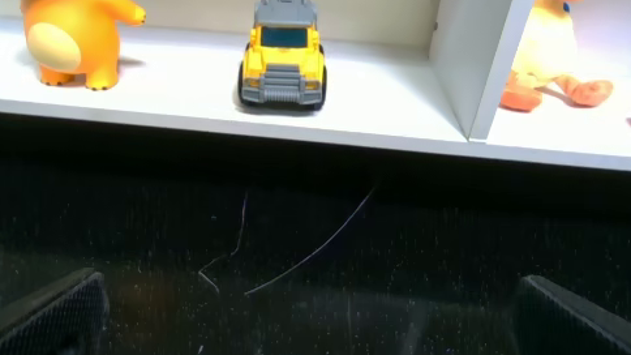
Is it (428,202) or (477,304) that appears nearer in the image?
(477,304)

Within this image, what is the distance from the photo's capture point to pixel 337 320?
27.8cm

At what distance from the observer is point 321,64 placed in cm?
29.5

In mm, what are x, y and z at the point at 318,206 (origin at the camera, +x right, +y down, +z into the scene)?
(2, 26, 373)

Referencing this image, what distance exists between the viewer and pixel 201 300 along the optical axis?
0.28m

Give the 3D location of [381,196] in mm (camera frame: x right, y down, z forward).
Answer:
(59, 17, 392)

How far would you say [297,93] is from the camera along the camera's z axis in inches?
11.42

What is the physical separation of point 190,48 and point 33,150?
0.628 feet

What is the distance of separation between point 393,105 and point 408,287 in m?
0.14

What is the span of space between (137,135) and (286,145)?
162 millimetres

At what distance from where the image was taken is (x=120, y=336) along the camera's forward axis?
0.25 metres

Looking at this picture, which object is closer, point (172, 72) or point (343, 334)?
point (343, 334)

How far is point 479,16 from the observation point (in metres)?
0.30

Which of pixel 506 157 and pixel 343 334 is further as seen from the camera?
pixel 506 157

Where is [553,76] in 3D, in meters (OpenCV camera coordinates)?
(0.194, -0.083, 0.359)

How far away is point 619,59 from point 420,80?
0.20 meters

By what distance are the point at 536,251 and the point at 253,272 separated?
0.736 feet

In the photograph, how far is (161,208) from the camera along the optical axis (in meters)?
0.35

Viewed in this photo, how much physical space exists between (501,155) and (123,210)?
29.9cm

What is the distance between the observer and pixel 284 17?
11.24 inches

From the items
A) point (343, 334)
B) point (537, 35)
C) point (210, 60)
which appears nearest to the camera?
point (343, 334)

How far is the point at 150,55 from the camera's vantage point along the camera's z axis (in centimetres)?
38.5

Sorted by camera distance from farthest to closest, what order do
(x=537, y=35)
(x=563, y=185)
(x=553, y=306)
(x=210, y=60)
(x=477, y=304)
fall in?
(x=563, y=185) → (x=210, y=60) → (x=537, y=35) → (x=477, y=304) → (x=553, y=306)
